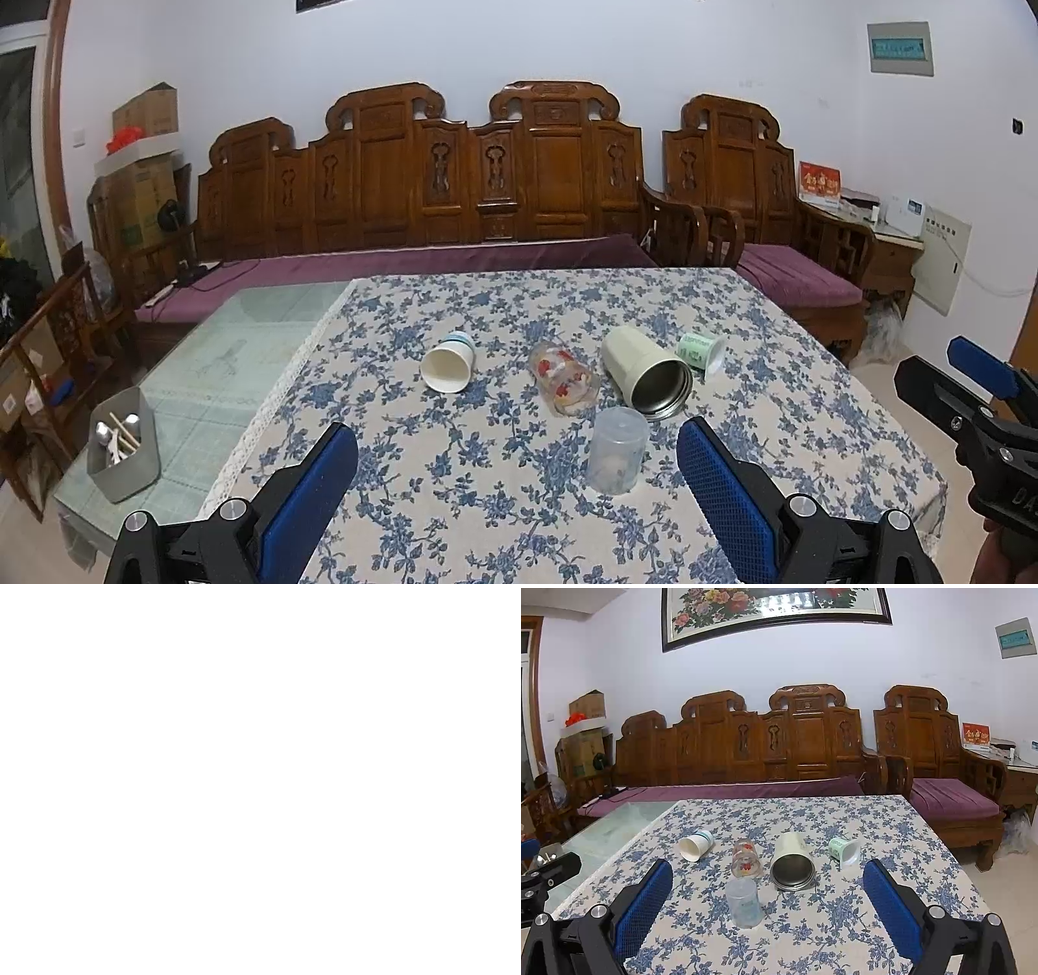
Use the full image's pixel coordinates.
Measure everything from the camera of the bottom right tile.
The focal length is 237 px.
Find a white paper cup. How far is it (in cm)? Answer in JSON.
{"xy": [694, 843], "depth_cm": 57.6}
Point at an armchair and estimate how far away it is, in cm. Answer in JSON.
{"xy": [953, 802], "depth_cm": 90.7}
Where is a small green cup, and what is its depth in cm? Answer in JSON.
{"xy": [844, 850], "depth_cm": 50.6}
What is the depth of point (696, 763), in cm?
173.6
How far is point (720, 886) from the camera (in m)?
0.495
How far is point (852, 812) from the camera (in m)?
0.787
